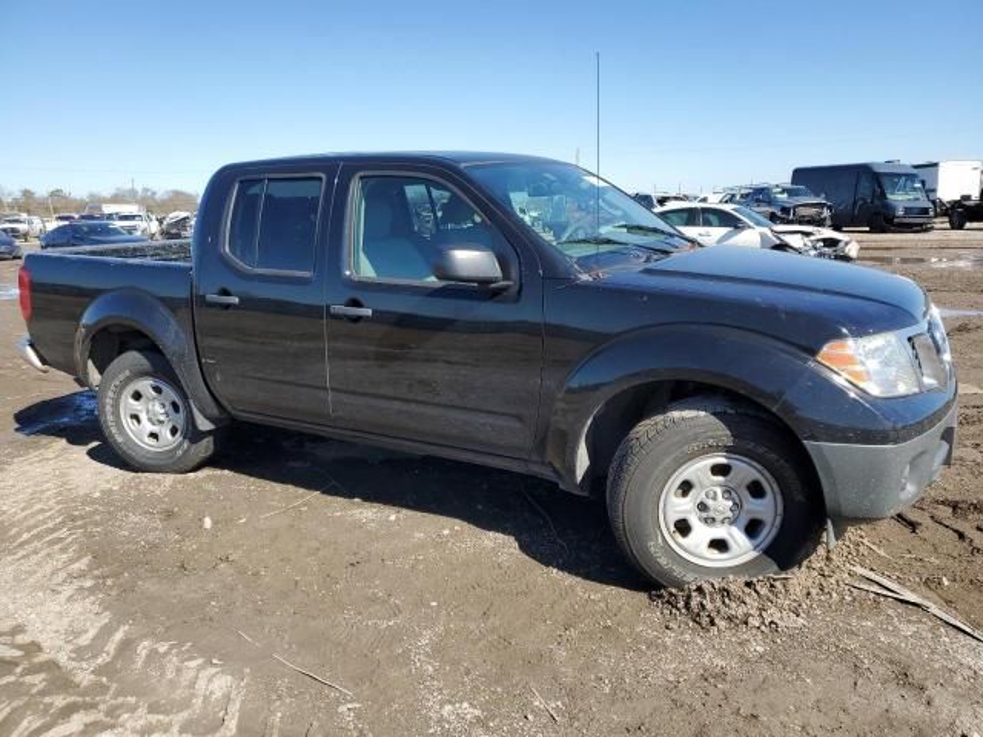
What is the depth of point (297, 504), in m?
4.473
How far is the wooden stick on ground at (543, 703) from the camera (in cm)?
269.9
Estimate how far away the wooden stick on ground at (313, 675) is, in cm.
288.1
